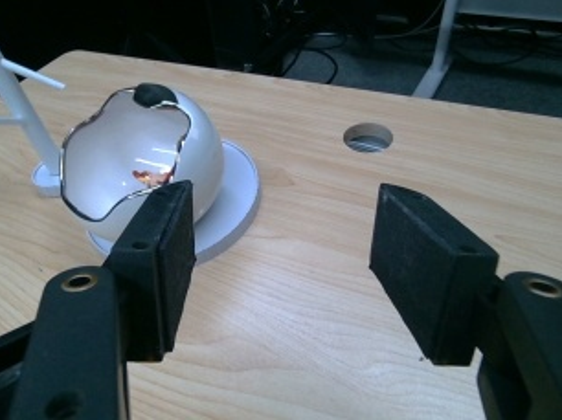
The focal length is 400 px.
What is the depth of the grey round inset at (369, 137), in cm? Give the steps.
True span ≈ 4.9 cm
Edge pixels: (344, 137), (392, 137)
Span in pixels = 392 - 344 = 48 px
Distance = focal length * true span / span in pixels = 400 * 4.9 / 48 = 40.8 cm
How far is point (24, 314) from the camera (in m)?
0.32
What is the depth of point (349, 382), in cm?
25.1
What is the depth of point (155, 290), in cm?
7.5
